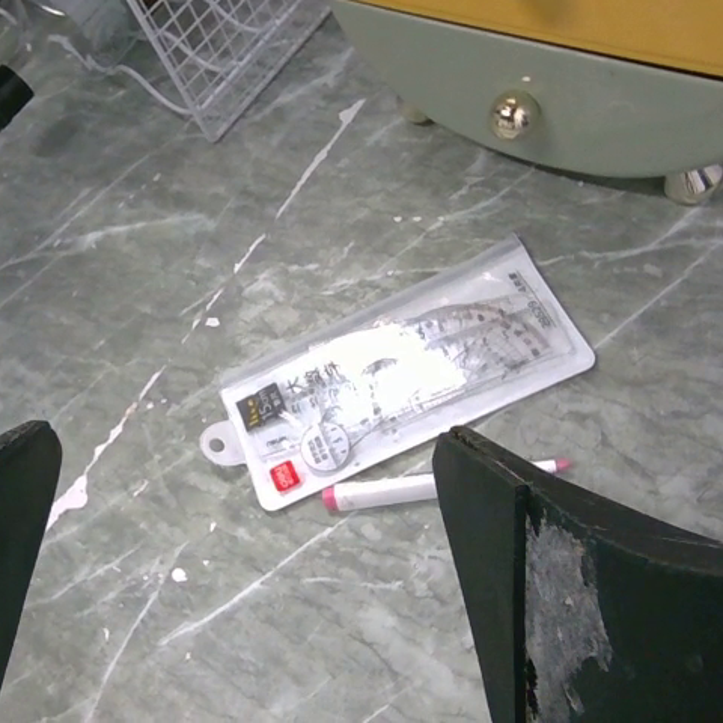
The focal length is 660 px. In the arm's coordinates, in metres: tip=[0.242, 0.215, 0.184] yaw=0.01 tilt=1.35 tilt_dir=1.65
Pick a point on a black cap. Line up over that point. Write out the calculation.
Black cap: pixel (3, 94)
Going straight down, the gripper lands at: (374, 566)
Error right in the image ≈ -0.227 m
Error up in the image ≈ 0.316 m
Image right, in the arm's axes = (cos(yaw), sin(yaw)) = (cos(0.01), sin(0.01)) = (1.000, 0.010)
Image up, in the arm's axes = (-sin(yaw), cos(yaw)) = (-0.010, 1.000)
Move = error right × image right + error up × image up = -0.227 × (1.000, 0.010) + 0.316 × (-0.010, 1.000) = (-0.230, 0.314) m
Goal = tip + move = (0.242, 0.215) + (-0.230, 0.314) = (0.012, 0.529) m
Length of the move = √((-0.230)² + 0.314²) = 0.389 m
Lined up before moving (within 0.02 m)? 0.389 ≥ 0.02, so no
